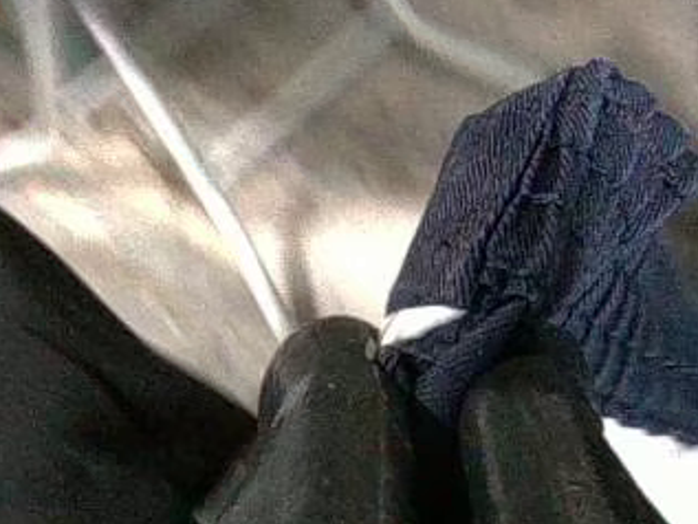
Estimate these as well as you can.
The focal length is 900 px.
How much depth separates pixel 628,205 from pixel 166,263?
That's about 92 cm.

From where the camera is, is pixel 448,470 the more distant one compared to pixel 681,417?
No

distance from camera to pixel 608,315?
10 cm.

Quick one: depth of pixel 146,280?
100 cm or so.

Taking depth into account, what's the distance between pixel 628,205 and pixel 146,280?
My estimate is 94 cm.

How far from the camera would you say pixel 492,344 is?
Approximately 8 cm.

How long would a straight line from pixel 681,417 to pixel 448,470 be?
Roughly 6 cm in a straight line.

